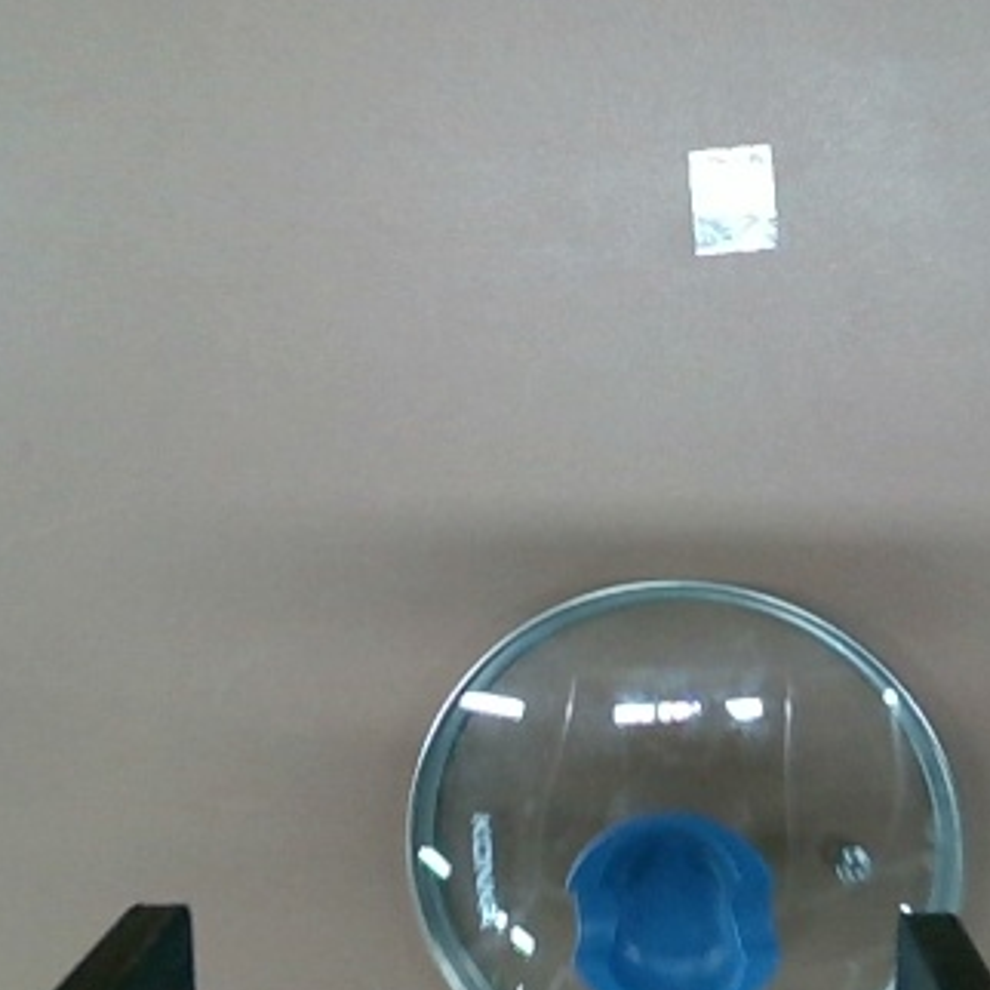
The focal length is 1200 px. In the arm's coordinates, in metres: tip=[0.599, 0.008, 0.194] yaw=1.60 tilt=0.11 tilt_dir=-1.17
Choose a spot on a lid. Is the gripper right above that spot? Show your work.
Lid: at (610, 908)
Where the gripper would land: (662, 600)
Gap right in the image ≈ -0.011 m
Gap up in the image ≈ -0.075 m
Image right, in the arm's axes = (cos(yaw), sin(yaw)) = (cos(1.60), sin(1.60)) = (-0.029, 1.000)
Image up, in the arm's axes = (-sin(yaw), cos(yaw)) = (-1.000, -0.029)
Move = gap right × image right + gap up × image up = -0.011 × (-0.029, 1.000) + (-0.075) × (-1.000, -0.029) = (0.075, -0.009) m
Target = tip + move = (0.599, 0.008) + (0.075, -0.009) = (0.674, -0.001) m
Length of the move = √(0.075² + (-0.009)²) = 0.076 m
Lined up (within 0.02 m)? 0.076 ≥ 0.02, so no
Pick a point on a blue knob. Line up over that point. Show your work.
Blue knob: at (671, 893)
Where the gripper would land: (662, 600)
Gap right in the image ≈ 0.005 m
Gap up in the image ≈ -0.071 m
Image right, in the arm's axes = (cos(yaw), sin(yaw)) = (cos(1.60), sin(1.60)) = (-0.029, 1.000)
Image up, in the arm's axes = (-sin(yaw), cos(yaw)) = (-1.000, -0.029)
Move = gap right × image right + gap up × image up = 0.005 × (-0.029, 1.000) + (-0.071) × (-1.000, -0.029) = (0.071, 0.007) m
Target = tip + move = (0.599, 0.008) + (0.071, 0.007) = (0.670, 0.015) m
Length of the move = √(0.071² + 0.007²) = 0.071 m
Lined up before moving (within 0.02 m)? 0.071 ≥ 0.02, so no
